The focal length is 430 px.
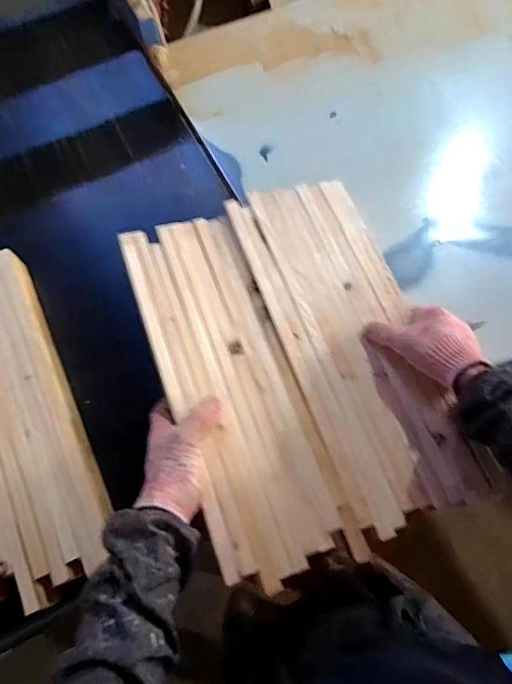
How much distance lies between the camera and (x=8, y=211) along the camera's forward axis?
2.495ft

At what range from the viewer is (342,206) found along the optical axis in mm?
657

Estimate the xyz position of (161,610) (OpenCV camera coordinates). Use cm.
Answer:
(-8.7, 24.6, 39.7)

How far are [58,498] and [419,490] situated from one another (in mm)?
434

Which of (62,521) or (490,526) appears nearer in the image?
(62,521)

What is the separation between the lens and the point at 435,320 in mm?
522

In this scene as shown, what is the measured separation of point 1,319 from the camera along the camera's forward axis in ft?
2.029

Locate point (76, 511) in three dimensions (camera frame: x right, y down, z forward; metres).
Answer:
(-0.215, 0.204, 0.524)

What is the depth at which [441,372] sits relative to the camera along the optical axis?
49.5 centimetres

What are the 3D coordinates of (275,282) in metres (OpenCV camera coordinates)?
(0.028, -0.084, 0.616)

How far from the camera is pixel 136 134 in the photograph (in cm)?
80.0

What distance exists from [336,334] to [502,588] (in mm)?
1178

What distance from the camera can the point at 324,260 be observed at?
62.5 cm

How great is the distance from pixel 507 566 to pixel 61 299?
55.13 inches

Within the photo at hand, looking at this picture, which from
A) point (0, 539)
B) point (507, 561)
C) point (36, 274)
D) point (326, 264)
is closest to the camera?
point (0, 539)

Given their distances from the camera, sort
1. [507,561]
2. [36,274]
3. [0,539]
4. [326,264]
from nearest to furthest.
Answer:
[0,539], [326,264], [36,274], [507,561]

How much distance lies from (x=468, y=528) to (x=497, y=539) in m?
0.085

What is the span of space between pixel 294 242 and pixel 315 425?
269mm

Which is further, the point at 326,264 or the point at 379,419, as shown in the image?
the point at 326,264

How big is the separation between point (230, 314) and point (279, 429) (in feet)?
0.569

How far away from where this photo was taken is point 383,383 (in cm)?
55.5

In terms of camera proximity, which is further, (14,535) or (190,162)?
(190,162)

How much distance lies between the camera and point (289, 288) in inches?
24.05
